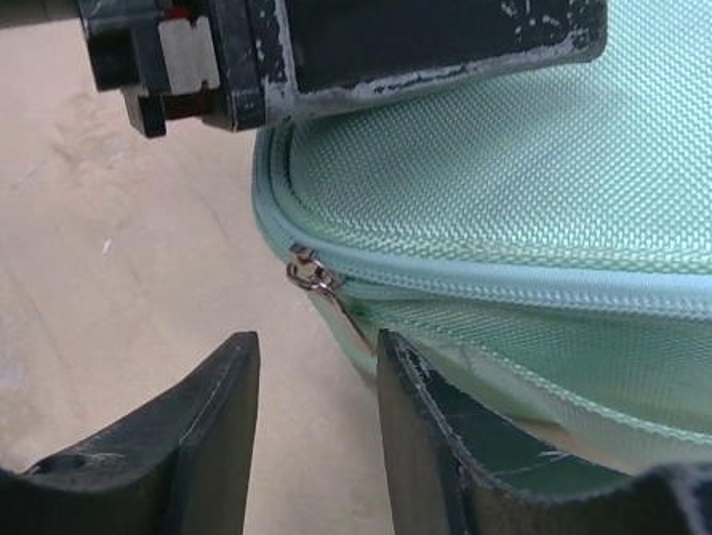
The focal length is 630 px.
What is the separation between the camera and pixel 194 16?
0.090 m

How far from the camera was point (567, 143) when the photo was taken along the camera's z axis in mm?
127

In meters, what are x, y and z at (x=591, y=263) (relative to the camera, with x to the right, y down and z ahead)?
(0.041, -0.001, 0.113)

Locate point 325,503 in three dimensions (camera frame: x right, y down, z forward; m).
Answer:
(-0.010, 0.074, 0.198)

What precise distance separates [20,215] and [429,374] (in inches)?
11.19

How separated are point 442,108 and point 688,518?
12.0 cm

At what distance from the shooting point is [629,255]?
0.111 meters

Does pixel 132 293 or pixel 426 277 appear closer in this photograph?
pixel 426 277

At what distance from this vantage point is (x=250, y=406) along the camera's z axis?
0.128 metres

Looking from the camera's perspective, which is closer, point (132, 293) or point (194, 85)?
point (194, 85)

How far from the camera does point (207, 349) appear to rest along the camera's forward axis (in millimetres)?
241

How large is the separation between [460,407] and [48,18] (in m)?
0.094

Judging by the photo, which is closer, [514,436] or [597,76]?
[514,436]

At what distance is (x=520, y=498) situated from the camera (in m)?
0.044

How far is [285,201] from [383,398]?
50 mm

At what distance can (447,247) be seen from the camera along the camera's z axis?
12.4 cm

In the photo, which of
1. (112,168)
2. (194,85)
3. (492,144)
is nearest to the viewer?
(194,85)

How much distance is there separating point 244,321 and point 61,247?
117 mm

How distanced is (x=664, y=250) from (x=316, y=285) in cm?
6.7

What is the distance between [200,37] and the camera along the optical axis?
0.083 meters

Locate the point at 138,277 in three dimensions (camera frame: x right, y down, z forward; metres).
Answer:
(-0.096, 0.005, 0.271)

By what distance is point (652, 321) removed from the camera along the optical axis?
114 millimetres

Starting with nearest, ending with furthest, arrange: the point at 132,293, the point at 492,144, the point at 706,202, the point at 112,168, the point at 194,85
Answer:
the point at 194,85 → the point at 706,202 → the point at 492,144 → the point at 132,293 → the point at 112,168
